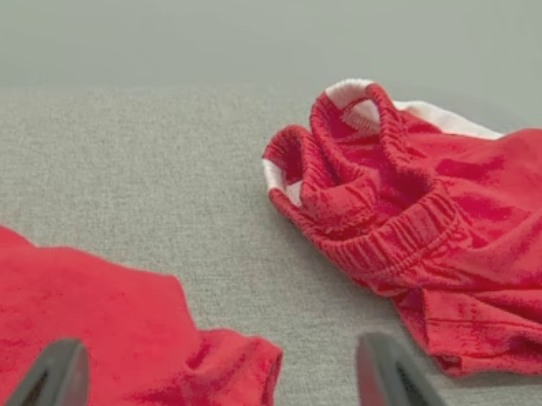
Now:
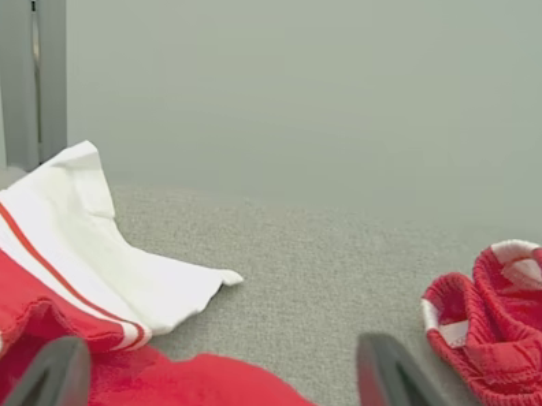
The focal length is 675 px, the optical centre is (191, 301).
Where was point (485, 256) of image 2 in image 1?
[320, 102]
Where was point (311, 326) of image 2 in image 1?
[149, 206]
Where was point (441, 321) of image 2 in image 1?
[285, 181]
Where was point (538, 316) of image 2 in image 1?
[378, 157]
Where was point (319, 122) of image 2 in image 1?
[174, 4]
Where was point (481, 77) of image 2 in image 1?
out of view
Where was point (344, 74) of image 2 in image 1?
out of view
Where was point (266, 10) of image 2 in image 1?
out of view
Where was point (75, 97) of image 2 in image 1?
out of view
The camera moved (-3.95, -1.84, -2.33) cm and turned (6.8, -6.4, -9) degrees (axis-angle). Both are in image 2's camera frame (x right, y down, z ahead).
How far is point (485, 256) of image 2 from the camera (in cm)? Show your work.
In image 1: (320, 102)
Lens distortion: small
Without the rotation = (320, 102) rotated by (-6.8, 6.4, 9) degrees = (419, 210)
Disparity in x = 419 - 485 = -66 px
Pixels from centre = 419 - 191 = 228 px
Depth = (focal length * move right - pixels from centre * move ahead) / disparity = (675 * (-3.95) - 228 * (-2.33)) / (-66) = (-2666.25 - (-531.24)) / (-66) = -2135.01 / (-66) = 32.3 cm
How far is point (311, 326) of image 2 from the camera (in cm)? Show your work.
In image 1: (149, 206)
Lens distortion: small
Without the rotation = (149, 206) rotated by (-6.8, 6.4, 9) degrees = (233, 287)
Disparity in x = 233 - 311 = -78 px
Pixels from centre = 233 - 191 = 42 px
Depth = (focal length * move right - pixels from centre * move ahead) / disparity = (675 * (-3.95) - 42 * (-2.33)) / (-78) = (-2666.25 - (-97.86)) / (-78) = -2568.39 / (-78) = 32.9 cm
